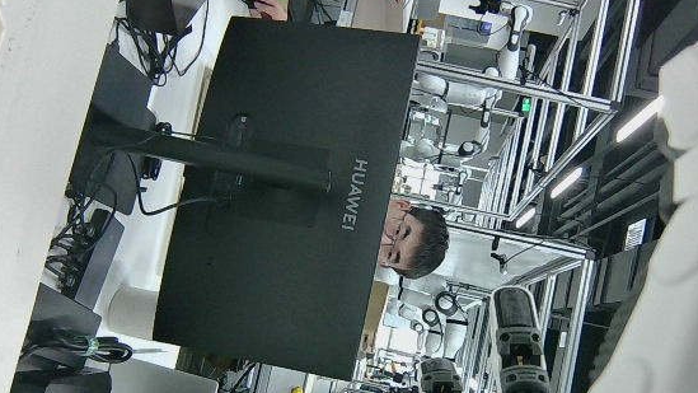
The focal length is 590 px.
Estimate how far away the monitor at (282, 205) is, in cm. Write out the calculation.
Physical size: about 50.9 cm
Edges: (252, 358), (318, 25)
Size in the image = sqrt((318 - 252)^2 + (358 - 25)^2) = 339 px
Depth = focal length * physical size / size in the image = 590 * 50.9 / 339 = 88.6 cm
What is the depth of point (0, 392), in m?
0.61
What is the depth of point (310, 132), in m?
0.86
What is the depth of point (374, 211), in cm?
83.5
